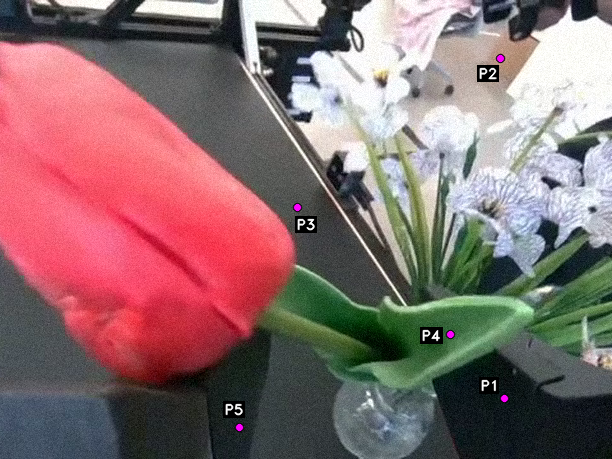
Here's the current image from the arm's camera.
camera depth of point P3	0.543 m
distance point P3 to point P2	3.703 m
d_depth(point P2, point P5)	3.436 m
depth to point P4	0.077 m
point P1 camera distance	0.066 m
